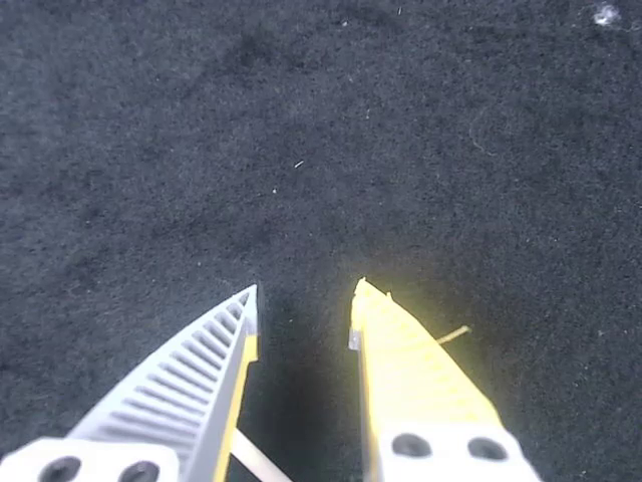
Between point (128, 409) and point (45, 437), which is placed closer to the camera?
point (128, 409)

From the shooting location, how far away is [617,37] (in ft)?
0.565

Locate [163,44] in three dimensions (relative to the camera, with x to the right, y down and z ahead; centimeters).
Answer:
(-4.9, -6.1, 14.3)

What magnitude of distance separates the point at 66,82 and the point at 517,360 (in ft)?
0.590

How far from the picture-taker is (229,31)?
0.146 meters

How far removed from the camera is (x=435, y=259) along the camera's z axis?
162mm

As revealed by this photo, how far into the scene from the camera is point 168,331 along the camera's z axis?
14.6 cm

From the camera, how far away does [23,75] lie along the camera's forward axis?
13.6cm

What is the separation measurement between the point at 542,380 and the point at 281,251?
0.364 feet

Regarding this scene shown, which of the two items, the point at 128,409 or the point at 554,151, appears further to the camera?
the point at 554,151

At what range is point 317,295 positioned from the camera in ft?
0.507

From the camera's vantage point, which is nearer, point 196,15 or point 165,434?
point 165,434

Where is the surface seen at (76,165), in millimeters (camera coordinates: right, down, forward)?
(-75, -23, 139)

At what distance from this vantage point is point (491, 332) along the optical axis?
16.8 cm

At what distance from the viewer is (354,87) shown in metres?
0.154

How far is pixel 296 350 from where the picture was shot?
15.4 centimetres

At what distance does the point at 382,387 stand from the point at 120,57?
0.124 metres

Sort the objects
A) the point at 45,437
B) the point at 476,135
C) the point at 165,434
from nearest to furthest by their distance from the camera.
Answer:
the point at 165,434
the point at 45,437
the point at 476,135

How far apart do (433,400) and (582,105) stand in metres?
0.139

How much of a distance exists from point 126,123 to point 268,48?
0.051m

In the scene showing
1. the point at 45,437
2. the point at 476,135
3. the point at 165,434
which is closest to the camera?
the point at 165,434

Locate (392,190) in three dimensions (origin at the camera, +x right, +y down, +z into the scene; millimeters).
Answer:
(25, -18, 158)

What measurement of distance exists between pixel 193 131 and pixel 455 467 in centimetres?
12.0
